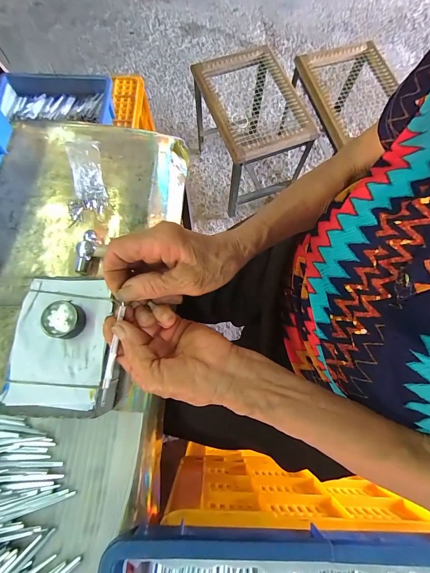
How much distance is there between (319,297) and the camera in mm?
294

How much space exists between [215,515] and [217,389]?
231 millimetres

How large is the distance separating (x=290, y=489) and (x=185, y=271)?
44.7 cm

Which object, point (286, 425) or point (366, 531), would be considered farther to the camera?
point (366, 531)

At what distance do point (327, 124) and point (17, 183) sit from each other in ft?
2.46

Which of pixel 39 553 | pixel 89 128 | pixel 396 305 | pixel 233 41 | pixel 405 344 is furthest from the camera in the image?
pixel 233 41

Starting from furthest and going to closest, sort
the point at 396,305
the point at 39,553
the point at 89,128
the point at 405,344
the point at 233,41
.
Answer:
the point at 233,41
the point at 89,128
the point at 39,553
the point at 396,305
the point at 405,344

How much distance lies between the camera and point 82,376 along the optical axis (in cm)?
29.3

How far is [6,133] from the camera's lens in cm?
44.4

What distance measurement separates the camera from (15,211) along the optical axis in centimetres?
42.4

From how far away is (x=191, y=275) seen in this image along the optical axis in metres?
0.22

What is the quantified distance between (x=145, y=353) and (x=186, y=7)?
1988 mm

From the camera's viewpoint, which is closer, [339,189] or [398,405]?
[398,405]

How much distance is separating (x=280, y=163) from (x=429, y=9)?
1.30 meters

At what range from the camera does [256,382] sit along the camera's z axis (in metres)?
0.22

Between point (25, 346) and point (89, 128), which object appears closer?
point (25, 346)

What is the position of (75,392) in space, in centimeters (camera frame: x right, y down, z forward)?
(-14.2, 10.8, 28.8)

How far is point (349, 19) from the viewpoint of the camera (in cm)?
142.7

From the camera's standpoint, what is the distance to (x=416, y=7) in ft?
4.85

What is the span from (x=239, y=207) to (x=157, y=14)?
1.27 meters

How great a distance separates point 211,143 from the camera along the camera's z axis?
3.843 feet

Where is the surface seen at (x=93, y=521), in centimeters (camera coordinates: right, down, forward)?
(-13.1, 25.5, 30.4)

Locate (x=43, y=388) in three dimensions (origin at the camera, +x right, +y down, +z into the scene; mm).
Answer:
(-174, 105, 289)
